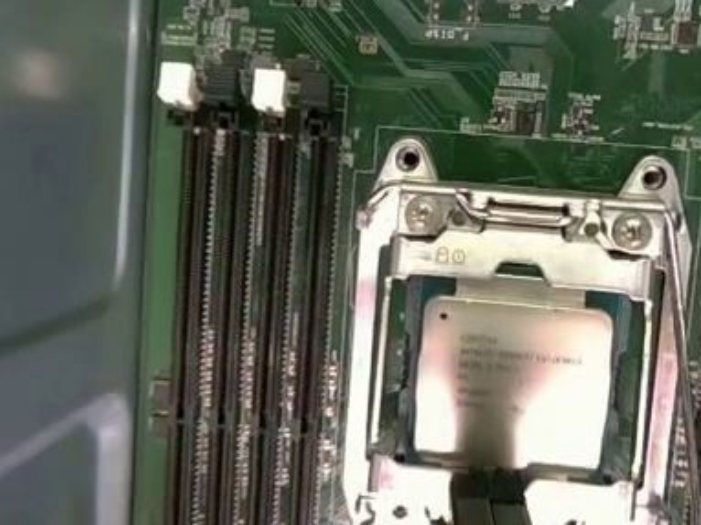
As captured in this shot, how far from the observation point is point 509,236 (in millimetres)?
159

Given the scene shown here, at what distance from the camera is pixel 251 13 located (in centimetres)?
16.9

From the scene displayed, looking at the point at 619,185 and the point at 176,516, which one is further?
the point at 176,516

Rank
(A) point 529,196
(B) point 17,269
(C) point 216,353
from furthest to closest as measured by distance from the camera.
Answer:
(C) point 216,353, (A) point 529,196, (B) point 17,269

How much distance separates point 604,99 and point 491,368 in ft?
0.216

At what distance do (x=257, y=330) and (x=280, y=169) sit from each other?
0.039 meters

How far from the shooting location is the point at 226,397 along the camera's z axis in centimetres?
18.0

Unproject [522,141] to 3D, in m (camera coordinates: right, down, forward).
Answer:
(0.039, -0.028, 0.162)

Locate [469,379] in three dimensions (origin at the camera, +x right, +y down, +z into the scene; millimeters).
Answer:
(27, 26, 164)

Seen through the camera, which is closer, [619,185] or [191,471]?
[619,185]

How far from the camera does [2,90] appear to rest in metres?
0.126

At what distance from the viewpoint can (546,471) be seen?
0.164m

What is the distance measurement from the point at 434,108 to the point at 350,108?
0.064 feet

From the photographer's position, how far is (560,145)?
0.161 m

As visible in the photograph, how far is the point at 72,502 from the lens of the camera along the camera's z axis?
172 mm

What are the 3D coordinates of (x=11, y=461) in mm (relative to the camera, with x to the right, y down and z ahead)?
(-64, 37, 144)

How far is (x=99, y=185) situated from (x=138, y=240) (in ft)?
0.064

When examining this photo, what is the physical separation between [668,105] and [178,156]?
11.4 centimetres

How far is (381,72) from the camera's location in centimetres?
16.6

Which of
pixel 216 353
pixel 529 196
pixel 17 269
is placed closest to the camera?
pixel 17 269

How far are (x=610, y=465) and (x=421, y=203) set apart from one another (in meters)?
0.073

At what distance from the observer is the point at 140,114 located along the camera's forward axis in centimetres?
17.2
